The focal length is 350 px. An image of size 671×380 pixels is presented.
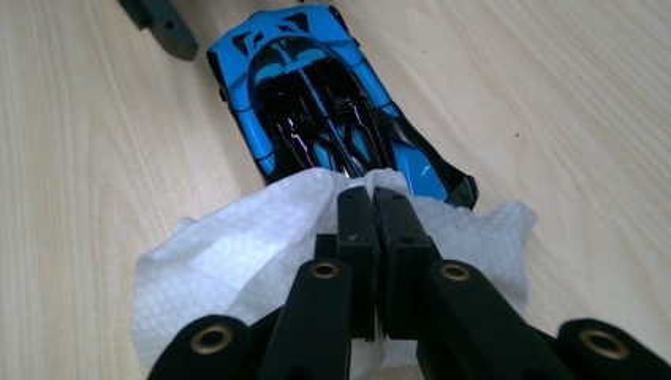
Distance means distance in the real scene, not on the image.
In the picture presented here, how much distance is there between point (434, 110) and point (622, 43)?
4.39 inches

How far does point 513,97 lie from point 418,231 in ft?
0.432

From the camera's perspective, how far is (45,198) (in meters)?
0.157

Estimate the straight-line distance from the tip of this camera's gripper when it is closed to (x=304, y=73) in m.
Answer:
0.070

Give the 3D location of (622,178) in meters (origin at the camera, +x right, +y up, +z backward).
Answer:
(0.127, 0.005, -0.150)

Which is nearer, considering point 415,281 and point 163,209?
point 415,281

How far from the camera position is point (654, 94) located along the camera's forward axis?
168 mm

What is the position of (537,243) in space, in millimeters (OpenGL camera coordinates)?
(83, -22, -140)

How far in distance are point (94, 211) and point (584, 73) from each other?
247 mm

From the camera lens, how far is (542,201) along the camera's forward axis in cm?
14.7

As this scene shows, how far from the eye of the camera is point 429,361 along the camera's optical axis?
6.8 cm

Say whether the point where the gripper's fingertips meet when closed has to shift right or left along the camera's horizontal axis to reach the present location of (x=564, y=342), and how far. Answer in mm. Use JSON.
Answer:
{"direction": "right", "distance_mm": 27}

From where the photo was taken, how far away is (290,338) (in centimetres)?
5.2

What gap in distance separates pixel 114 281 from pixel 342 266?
12.0 cm

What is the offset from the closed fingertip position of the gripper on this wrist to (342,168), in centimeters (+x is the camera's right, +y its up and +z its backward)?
(-0.6, 1.4, -1.6)

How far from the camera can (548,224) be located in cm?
14.3

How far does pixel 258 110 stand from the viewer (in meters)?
0.143

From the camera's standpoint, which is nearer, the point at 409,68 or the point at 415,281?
the point at 415,281

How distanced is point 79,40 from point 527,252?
0.852 feet

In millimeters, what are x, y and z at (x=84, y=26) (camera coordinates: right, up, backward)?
(-149, 97, -203)

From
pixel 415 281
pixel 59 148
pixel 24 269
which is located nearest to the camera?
pixel 415 281

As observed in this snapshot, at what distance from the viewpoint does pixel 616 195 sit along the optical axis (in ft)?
0.484

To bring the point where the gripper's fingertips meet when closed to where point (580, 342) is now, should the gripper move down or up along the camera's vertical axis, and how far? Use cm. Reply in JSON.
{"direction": "down", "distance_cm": 1.7}

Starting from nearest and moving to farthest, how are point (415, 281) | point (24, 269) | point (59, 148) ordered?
point (415, 281), point (24, 269), point (59, 148)

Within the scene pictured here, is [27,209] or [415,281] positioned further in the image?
[27,209]

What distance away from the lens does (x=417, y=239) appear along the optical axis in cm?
7.1

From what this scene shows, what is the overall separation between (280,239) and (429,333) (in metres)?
0.041
